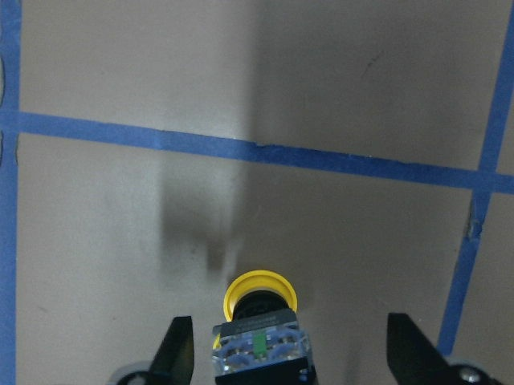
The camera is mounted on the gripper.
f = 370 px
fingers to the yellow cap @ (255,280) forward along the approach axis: 3.3 cm.
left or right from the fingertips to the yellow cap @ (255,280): Left.
